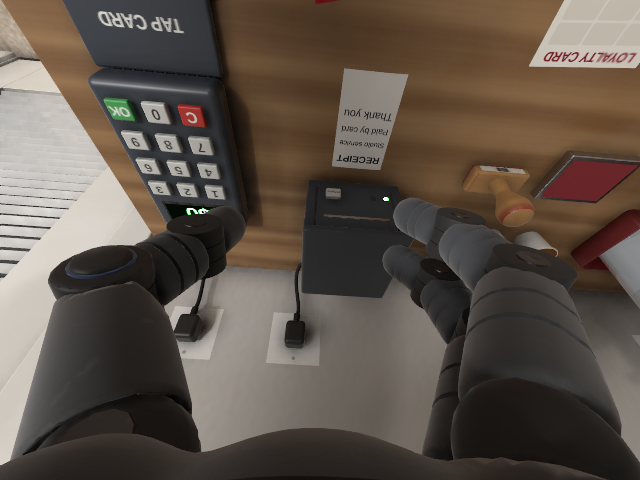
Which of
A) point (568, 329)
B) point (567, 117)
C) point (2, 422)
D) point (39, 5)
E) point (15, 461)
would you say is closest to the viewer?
point (15, 461)

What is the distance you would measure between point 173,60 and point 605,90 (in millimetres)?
382

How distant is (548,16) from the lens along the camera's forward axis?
0.645ft

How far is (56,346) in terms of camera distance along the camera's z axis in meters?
0.058

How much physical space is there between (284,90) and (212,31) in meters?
0.069

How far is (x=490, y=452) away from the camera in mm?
39

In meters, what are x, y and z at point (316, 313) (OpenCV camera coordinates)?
(-0.006, 0.123, 0.435)

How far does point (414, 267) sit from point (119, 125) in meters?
0.287

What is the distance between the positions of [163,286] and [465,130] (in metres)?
0.298

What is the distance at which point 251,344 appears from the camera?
0.395 m

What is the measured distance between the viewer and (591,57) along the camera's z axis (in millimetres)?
215

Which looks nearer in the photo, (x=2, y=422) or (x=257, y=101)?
(x=257, y=101)

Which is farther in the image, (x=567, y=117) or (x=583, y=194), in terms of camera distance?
(x=583, y=194)

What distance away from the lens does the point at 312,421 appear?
34.0cm

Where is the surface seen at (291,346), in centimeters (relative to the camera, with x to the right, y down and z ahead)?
(-4.2, 15.8, 38.4)

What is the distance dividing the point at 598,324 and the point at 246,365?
60.6 cm

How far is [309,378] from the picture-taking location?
0.372m

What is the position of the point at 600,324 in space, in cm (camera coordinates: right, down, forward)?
(49.7, 15.0, 46.1)

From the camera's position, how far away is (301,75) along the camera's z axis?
0.763ft

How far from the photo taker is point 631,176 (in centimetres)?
30.1

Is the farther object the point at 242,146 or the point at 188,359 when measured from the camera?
the point at 188,359

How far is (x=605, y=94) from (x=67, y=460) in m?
0.389

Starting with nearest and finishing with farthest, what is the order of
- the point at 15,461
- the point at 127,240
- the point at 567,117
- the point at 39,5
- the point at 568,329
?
the point at 15,461 < the point at 568,329 < the point at 39,5 < the point at 567,117 < the point at 127,240
